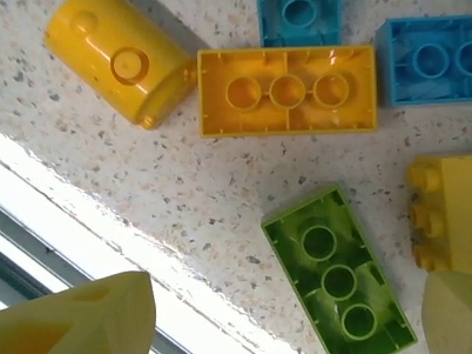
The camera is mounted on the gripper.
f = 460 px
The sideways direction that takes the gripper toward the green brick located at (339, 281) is right.
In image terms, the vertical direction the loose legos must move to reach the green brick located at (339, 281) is down.
